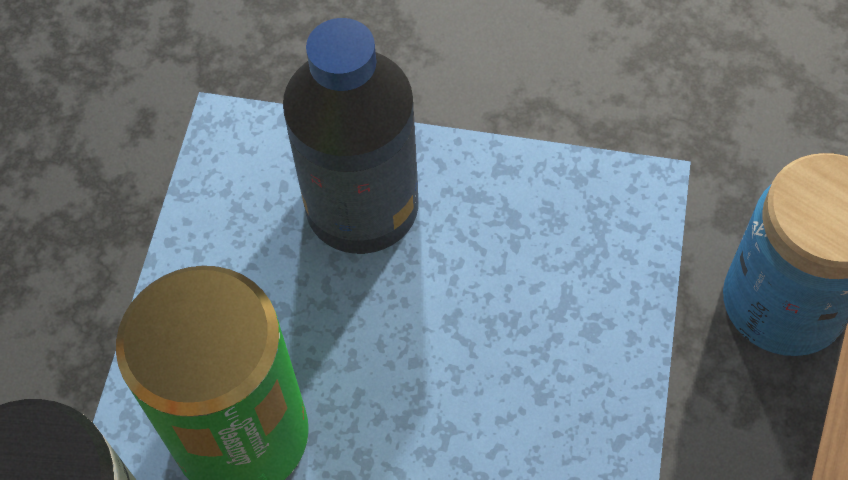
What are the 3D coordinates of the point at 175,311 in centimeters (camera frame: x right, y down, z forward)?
(-10.1, 2.9, 50.6)

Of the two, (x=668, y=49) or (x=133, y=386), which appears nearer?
(x=133, y=386)

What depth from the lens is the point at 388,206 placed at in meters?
0.620

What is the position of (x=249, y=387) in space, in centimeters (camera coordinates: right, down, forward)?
(-6.9, 5.8, 49.3)

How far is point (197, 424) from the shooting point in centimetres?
49.8

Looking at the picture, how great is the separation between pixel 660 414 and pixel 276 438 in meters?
0.190

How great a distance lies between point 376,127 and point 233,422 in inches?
5.87

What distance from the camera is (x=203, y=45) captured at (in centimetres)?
72.1

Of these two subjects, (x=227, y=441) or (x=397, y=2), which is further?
(x=397, y=2)

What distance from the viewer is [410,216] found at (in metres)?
0.651

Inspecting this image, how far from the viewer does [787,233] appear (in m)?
0.542

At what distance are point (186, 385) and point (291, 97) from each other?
0.500 ft

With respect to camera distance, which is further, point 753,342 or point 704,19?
point 704,19

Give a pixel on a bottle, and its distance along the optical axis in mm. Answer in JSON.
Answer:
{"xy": [353, 140], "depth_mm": 565}

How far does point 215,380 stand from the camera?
1.614ft

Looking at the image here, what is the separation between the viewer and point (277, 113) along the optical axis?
2.287ft

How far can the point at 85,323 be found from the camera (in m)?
0.640

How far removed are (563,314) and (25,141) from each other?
0.311 metres
